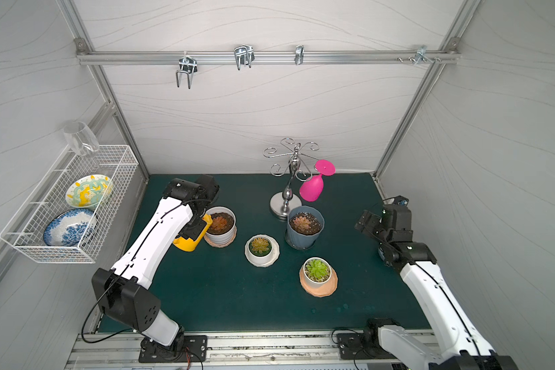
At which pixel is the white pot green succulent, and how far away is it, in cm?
(317, 271), 80.5 cm
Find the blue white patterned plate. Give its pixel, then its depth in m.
(70, 228), 0.644 m
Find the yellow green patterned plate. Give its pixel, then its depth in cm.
(89, 190), 72.3 cm
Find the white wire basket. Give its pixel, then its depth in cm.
(67, 219), 63.4 cm
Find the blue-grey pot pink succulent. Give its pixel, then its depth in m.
(305, 223), 0.931 m
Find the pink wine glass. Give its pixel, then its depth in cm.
(312, 189), 96.5 cm
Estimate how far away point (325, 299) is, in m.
0.85
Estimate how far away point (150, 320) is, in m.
0.47
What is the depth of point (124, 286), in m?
0.49
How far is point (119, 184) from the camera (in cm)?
71.2
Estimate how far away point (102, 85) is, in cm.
88.8
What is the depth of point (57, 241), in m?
0.61
